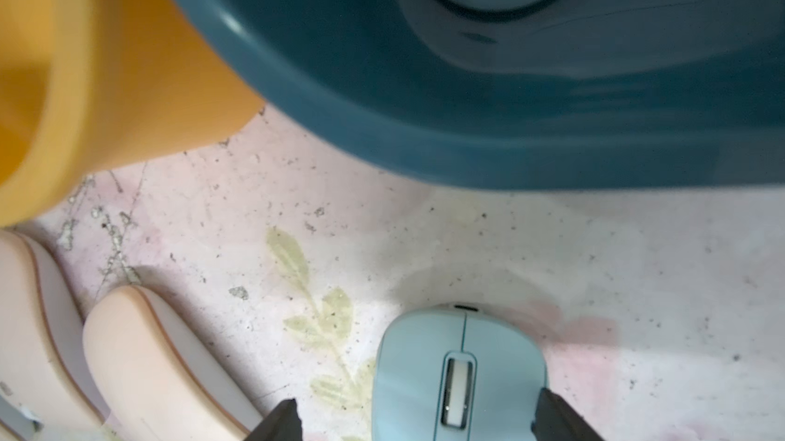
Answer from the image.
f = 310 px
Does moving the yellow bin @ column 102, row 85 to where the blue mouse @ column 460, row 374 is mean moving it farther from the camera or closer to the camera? Farther.
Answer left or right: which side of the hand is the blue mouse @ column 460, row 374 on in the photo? Right.
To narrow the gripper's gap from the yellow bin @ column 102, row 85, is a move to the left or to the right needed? Left.
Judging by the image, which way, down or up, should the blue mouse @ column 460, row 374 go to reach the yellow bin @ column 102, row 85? Up.
